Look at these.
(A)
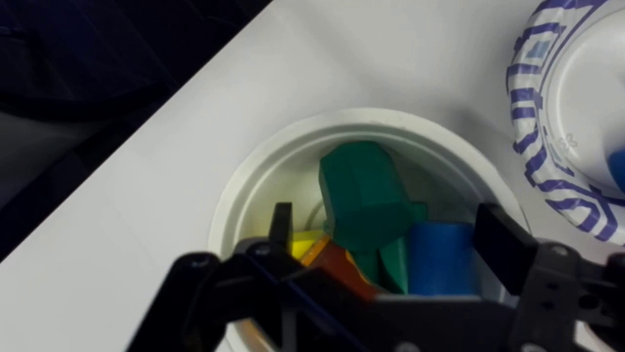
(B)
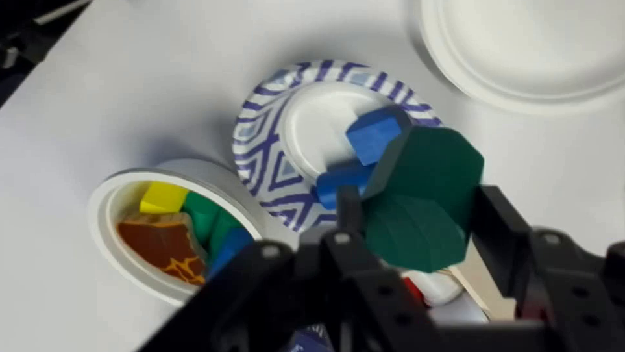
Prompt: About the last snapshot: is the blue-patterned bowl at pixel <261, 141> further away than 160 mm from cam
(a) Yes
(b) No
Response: (a)

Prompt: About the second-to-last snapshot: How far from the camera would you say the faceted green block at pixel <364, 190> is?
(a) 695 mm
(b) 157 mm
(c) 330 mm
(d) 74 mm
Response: (b)

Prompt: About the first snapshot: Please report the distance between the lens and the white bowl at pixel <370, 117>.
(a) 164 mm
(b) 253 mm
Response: (a)

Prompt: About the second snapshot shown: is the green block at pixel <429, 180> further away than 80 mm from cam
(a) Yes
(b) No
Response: (a)

